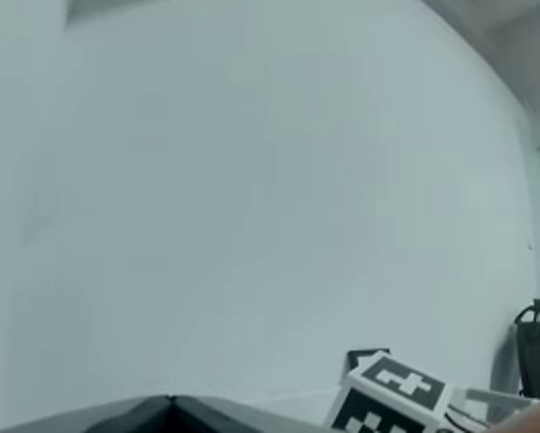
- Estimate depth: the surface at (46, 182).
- The surface at (46, 182) sits about 17.6 inches away.
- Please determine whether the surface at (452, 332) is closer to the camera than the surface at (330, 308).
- no
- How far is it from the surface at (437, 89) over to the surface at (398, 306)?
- Somewhere around 36.8 inches.
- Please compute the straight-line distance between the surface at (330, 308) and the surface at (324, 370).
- Around 5.8 inches, point to point.
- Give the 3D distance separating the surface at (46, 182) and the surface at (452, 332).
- I'd say 50.8 inches.
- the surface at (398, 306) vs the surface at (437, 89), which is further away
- The surface at (437, 89), it's more distant.
